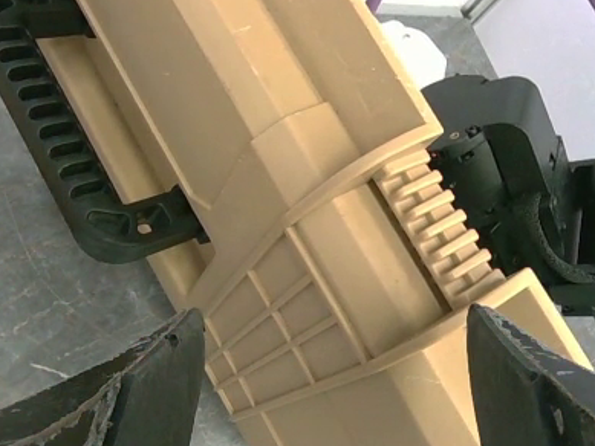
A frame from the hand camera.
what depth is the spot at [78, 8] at Approx. 11.6 in
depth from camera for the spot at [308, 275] Approx. 8.0 in
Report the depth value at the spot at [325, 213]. Approx. 7.7 in
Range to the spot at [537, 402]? Approx. 3.6 in
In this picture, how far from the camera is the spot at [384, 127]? Approx. 7.7 in
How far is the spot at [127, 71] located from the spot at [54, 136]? Approx. 1.7 in
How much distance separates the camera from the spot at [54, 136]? Approx. 10.5 in
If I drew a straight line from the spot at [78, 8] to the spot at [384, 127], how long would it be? Approx. 7.1 in
